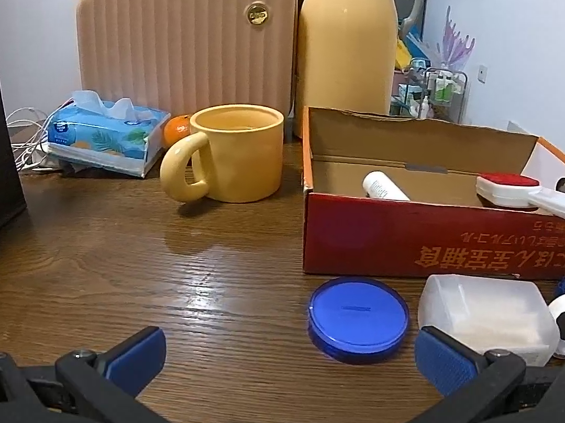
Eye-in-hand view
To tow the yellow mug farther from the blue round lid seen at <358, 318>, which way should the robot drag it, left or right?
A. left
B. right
A
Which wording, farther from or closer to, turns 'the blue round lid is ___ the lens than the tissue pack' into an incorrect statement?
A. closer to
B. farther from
B
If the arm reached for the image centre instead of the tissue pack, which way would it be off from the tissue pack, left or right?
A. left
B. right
B
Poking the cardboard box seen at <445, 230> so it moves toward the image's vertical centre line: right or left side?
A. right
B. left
A
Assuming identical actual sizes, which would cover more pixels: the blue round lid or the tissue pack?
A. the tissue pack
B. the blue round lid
B
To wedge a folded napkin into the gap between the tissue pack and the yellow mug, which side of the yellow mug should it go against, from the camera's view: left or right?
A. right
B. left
B
